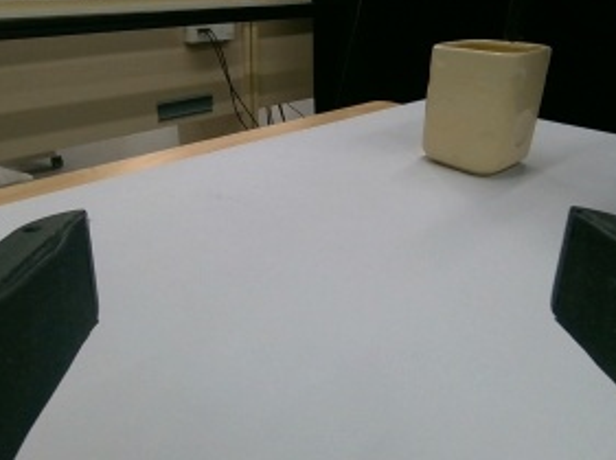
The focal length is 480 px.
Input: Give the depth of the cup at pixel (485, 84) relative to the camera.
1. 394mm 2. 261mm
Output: 1. 394mm
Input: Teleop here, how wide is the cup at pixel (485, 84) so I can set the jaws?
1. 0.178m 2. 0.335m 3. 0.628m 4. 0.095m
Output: 4. 0.095m
